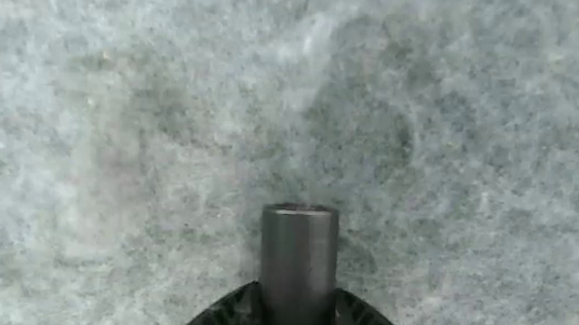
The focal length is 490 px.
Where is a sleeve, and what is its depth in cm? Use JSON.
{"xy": [297, 243], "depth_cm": 11.4}
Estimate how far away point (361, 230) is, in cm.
12.7
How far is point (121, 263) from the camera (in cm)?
13.1
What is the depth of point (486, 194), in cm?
12.5
